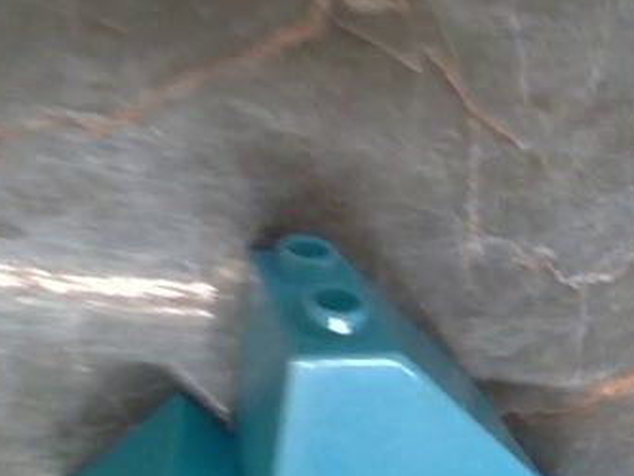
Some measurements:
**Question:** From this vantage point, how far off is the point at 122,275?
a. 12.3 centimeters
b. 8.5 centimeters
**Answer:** a.

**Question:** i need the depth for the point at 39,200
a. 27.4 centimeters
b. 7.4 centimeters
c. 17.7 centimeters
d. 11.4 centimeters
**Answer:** d.

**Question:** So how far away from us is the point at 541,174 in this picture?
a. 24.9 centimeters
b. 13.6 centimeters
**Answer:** b.

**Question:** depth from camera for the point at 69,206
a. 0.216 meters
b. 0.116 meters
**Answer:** b.

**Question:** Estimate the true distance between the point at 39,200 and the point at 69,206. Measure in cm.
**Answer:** 0.5 centimeters

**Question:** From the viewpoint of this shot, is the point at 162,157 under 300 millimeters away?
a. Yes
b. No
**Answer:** a.

